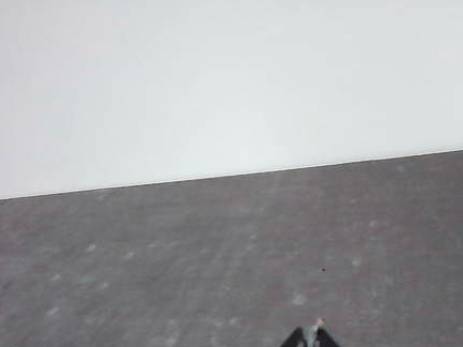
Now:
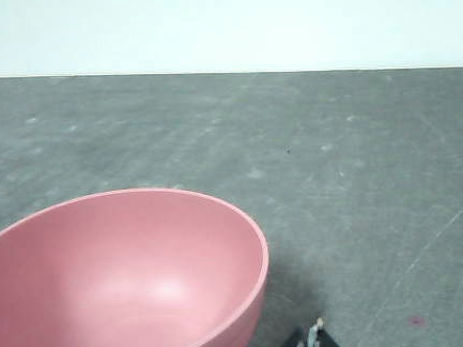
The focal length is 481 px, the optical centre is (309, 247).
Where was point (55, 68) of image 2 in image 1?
[98, 182]
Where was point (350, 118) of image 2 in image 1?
[372, 223]
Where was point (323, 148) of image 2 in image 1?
[354, 263]
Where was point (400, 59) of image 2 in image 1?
[409, 147]
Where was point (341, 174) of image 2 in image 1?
[374, 294]
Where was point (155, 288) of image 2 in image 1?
out of view
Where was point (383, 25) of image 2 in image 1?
[390, 121]
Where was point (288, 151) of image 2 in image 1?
[323, 269]
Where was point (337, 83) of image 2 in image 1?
[355, 178]
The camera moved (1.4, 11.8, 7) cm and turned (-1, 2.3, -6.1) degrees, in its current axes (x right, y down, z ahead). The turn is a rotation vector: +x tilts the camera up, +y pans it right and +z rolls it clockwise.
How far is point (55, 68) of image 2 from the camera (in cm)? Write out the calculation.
Match in image 1: (98, 182)
Lens distortion: small
With the camera's turn undone = (98, 182) rotated by (1, -2.3, 6.1) degrees = (83, 149)
Disparity in y = 149 - 68 = 81 px
Pixels from centre = 149 - 247 = -98 px
Depth = (focal length * move down - pixels from centre * move ahead) / disparity = (481 * 11.8 - (-98) * 7) / 81 = (5675.8 - (-686)) / 81 = 6361.8 / 81 = 78.5 cm
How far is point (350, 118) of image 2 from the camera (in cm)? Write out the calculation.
Match in image 1: (372, 223)
Lens distortion: small
With the camera's turn undone = (372, 223) rotated by (1, -2.3, 6.1) degrees = (355, 221)
Disparity in y = 221 - 118 = 103 px
Pixels from centre = 221 - 247 = -26 px
Depth = (focal length * move down - pixels from centre * move ahead) / disparity = (481 * 11.8 - (-26) * 7) / 103 = (5675.8 - (-182)) / 103 = 5857.8 / 103 = 56.9 cm
